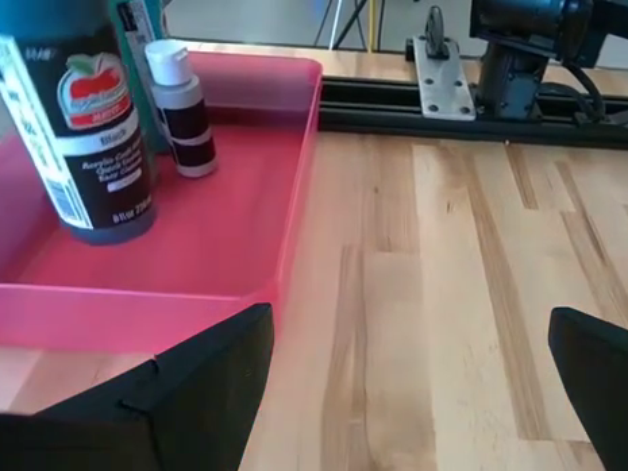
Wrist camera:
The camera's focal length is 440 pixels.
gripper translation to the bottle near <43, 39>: 161 mm left, 77 mm up and 121 mm forward.
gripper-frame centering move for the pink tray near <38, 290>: 160 mm left and 29 mm down.
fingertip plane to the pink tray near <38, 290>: 77 mm.
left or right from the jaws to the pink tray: Left.
